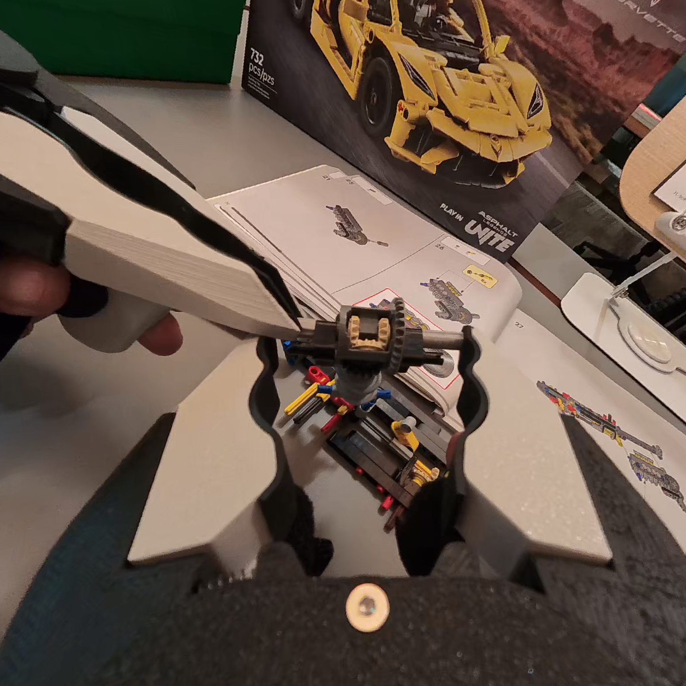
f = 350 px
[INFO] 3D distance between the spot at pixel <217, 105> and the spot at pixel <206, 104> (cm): 1.2
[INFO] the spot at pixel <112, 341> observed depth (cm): 12.7
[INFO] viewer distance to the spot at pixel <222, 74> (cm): 44.1
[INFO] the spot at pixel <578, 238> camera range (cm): 242.2
